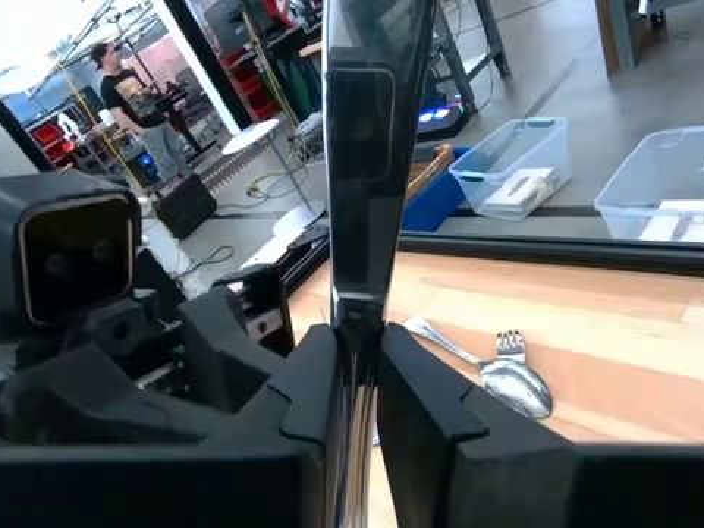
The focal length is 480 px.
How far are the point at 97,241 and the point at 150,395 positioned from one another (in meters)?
0.067

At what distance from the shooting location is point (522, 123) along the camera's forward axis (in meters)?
2.458

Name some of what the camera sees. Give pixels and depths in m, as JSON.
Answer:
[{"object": "upright knife", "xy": [361, 163], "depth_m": 0.091}]

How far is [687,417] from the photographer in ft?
1.047

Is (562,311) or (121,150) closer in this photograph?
(562,311)

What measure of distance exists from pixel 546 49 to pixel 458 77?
34.30 inches

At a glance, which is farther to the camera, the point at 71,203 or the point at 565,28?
the point at 565,28

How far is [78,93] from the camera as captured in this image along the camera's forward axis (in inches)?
163.25

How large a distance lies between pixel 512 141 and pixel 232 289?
100.47 inches

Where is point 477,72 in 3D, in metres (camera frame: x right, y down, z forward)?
(0.907, -1.398, 3.592)

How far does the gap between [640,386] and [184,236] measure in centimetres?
427.3

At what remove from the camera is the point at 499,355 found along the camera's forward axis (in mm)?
423

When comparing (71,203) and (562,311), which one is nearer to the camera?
(71,203)

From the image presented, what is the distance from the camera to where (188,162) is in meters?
4.576

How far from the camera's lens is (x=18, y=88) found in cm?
397.4

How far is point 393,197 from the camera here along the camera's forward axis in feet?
0.315

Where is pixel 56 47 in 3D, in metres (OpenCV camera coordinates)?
(-2.616, -1.919, 4.013)

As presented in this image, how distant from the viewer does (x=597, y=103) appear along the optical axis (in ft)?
9.136
